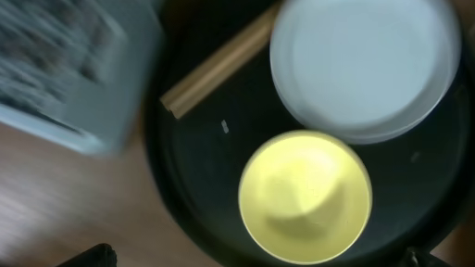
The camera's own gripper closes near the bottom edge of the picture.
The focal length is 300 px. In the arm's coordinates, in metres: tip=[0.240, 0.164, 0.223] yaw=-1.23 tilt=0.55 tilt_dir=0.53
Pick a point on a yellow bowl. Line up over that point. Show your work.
Yellow bowl: pixel (306, 192)
Where the gripper would land: (280, 208)
Gap right in the image: about 0.025 m
Gap up in the image: about 0.017 m
Image right, in the arm's axes = (cos(yaw), sin(yaw)) = (cos(-1.23), sin(-1.23)) = (0.334, -0.942)
Image up, in the arm's axes = (-sin(yaw), cos(yaw)) = (0.942, 0.334)
Move = gap right * image right + gap up * image up = 0.025 * (0.334, -0.942) + 0.017 * (0.942, 0.334) = (0.024, -0.018) m
Target = tip + move = (0.240, 0.164) + (0.024, -0.018) = (0.264, 0.146) m
Length of the move = sqrt(0.024^2 + (-0.018)^2) = 0.030 m
Lined up to begin with (within 0.02 m)? 0.030 >= 0.02, so no
